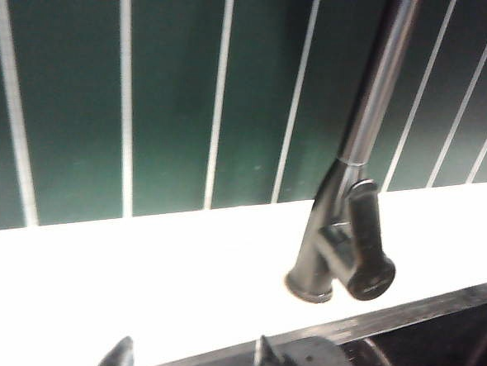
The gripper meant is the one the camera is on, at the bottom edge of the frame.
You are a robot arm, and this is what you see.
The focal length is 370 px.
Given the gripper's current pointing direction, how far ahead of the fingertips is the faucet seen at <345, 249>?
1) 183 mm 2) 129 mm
1

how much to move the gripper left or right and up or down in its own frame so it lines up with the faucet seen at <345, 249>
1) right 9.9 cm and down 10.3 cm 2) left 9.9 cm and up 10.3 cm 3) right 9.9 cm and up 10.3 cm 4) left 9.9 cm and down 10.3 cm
1

